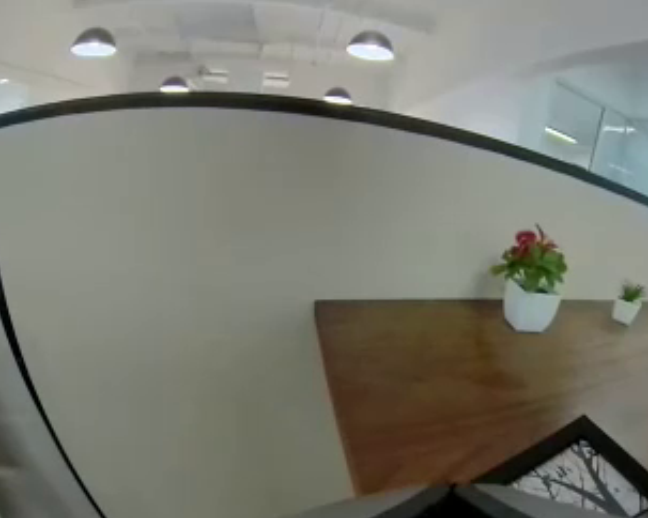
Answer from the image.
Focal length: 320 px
[request] Checking: how far is the spot at pixel (507,245) from my camera right now (centimetres)? Reply in plain English.
[reply] Looks like 49.8 centimetres.
[request] Checking: how far is the spot at pixel (533,403) from my camera right now (centimetres)? Reply in plain English.
[reply] Looks like 24.8 centimetres.
[request] Checking: how far is the spot at pixel (274,165) from my camera right now (centimetres)? Reply in plain English.
[reply] Looks like 44.1 centimetres.
[request] Checking: how far is the spot at pixel (610,326) from my camera right now (centimetres)? Reply in plain English.
[reply] Looks like 41.9 centimetres.
[request] Checking: how far is the spot at pixel (535,317) from my camera right now (centimetres)? Reply in plain English.
[reply] Looks like 38.6 centimetres.
